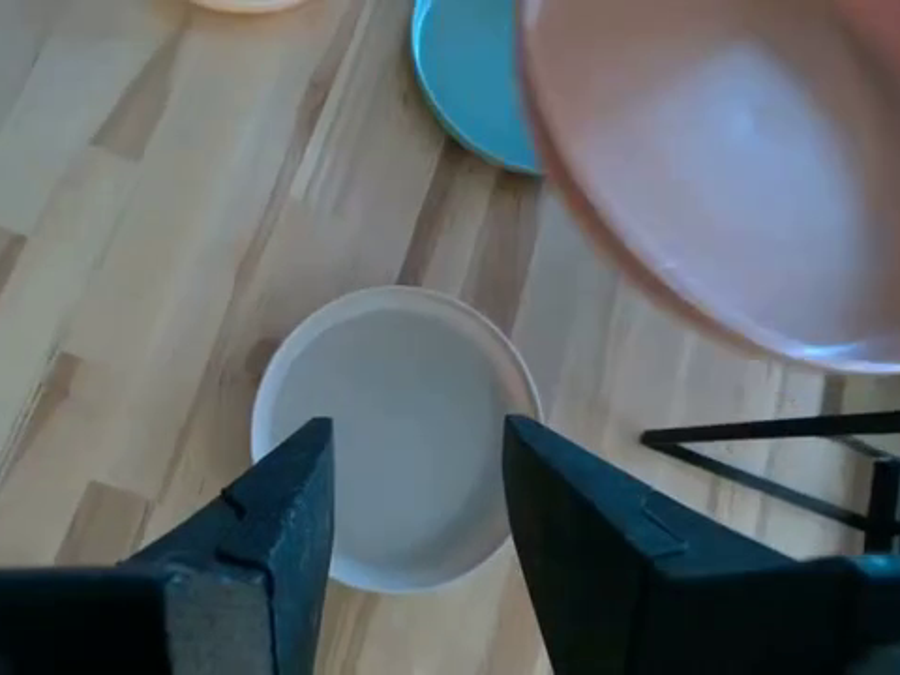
Right now, the pale plate seen at (398,364) is 29.1 cm from the gripper tips.
